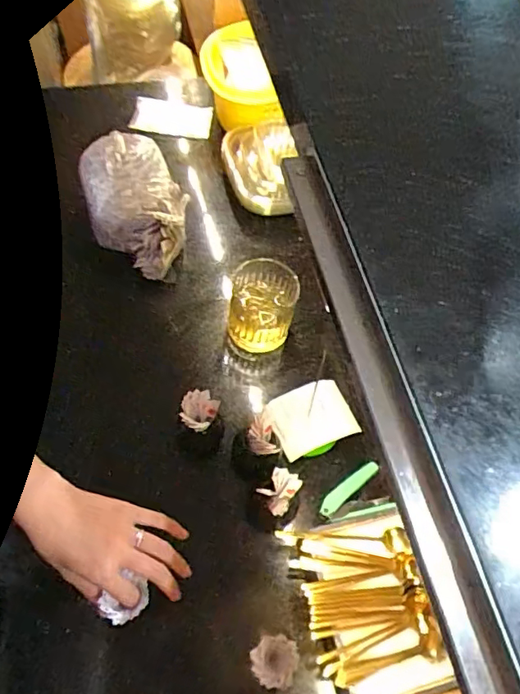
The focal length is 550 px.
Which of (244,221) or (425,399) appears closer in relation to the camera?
(425,399)

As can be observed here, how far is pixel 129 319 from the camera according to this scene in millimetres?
705

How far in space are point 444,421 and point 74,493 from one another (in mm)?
326

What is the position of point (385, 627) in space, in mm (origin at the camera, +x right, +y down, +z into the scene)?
(128, 284, 552)

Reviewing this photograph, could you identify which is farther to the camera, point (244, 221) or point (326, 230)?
point (244, 221)

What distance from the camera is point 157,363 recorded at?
697mm

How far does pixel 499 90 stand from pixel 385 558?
0.482 m

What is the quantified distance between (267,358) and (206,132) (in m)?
0.376

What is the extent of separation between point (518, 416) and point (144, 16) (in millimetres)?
918

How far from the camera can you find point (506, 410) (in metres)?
0.346

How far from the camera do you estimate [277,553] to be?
2.011 ft

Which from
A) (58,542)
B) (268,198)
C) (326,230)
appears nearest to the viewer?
(326,230)

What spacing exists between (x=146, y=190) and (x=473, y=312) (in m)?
0.454

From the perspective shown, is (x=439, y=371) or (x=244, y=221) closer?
(x=439, y=371)

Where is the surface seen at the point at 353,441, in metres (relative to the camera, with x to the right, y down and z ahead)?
(0.114, 0.115, 0.659)

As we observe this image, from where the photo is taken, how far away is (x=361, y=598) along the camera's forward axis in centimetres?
56.1

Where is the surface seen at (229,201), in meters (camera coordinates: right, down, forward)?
(-0.045, -0.212, 0.796)

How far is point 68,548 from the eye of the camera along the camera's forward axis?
462mm

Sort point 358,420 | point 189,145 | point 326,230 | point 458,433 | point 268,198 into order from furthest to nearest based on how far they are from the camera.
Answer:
point 189,145 → point 268,198 → point 358,420 → point 326,230 → point 458,433

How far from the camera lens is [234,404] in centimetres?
67.5

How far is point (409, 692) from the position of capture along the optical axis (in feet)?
1.706

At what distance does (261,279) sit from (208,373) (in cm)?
13.7

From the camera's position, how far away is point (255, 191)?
30.21 inches
